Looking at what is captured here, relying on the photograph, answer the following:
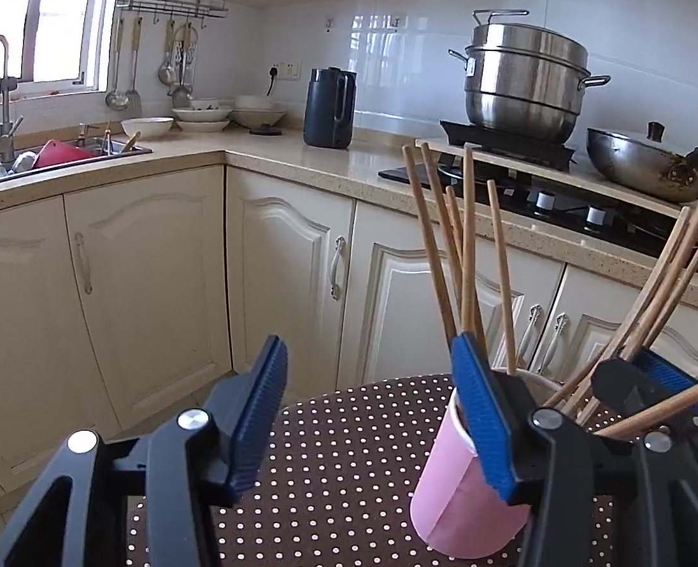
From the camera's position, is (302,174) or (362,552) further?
(302,174)

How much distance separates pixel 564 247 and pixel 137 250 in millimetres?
842

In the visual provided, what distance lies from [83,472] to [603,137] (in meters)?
0.83

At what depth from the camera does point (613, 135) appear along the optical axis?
573mm

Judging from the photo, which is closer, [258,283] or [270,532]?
[270,532]

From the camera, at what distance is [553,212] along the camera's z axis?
62.5 cm

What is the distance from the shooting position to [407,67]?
114.0 cm

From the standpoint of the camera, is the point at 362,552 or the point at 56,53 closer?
the point at 362,552

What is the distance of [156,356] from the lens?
93.4cm

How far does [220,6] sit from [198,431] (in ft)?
5.35

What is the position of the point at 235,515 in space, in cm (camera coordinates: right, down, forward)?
(-7.6, 15.4, 21.9)

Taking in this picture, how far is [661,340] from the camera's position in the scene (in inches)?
18.58

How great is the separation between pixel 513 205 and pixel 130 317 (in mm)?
866

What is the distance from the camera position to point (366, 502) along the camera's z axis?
242mm

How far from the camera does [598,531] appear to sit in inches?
7.98

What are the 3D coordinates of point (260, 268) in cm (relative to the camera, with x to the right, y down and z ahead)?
(-22.2, -3.6, 96.4)

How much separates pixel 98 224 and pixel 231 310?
49.7 cm

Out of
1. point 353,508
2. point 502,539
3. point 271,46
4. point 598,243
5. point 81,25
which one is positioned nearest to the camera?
point 502,539

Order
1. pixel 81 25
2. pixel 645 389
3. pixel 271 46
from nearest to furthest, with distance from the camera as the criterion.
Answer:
1. pixel 645 389
2. pixel 81 25
3. pixel 271 46

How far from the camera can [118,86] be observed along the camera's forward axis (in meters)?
1.04

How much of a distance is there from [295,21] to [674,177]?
4.660ft

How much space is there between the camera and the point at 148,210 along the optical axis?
778 millimetres

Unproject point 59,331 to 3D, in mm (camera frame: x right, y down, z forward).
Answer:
(-624, 121, 674)
